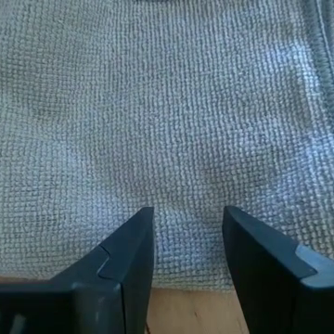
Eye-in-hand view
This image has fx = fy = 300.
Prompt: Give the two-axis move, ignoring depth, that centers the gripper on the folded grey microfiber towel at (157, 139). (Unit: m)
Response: Left 0.012 m; up 0.023 m.

